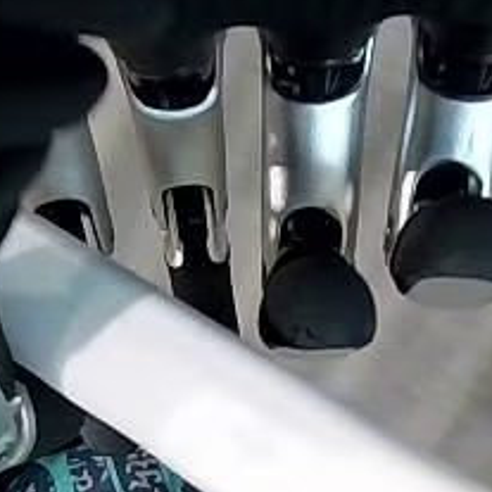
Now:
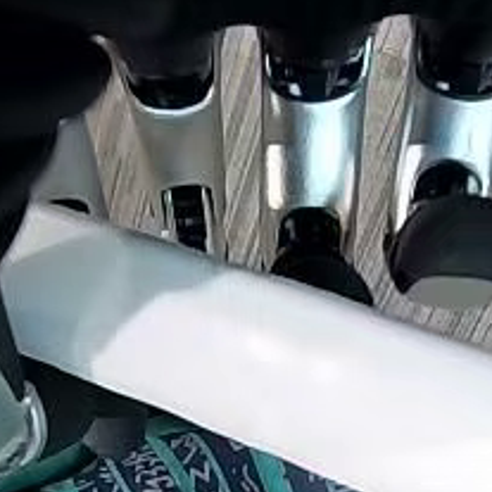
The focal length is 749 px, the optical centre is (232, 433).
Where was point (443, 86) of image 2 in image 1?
on the gripper
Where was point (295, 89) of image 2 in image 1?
on the gripper
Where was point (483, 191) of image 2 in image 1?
on the gripper
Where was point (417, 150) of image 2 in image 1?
on the gripper
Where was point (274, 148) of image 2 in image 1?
on the gripper
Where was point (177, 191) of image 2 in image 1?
on the gripper
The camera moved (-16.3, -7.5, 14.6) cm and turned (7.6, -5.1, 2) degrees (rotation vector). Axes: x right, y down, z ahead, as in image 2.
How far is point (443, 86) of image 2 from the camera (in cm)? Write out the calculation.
Same point in image 1: it moves with the camera, so can't triangulate
Estimated depth: about 10.3 cm
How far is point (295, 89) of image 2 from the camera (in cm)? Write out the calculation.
Same point in image 1: it moves with the camera, so can't triangulate
Estimated depth: about 10.6 cm
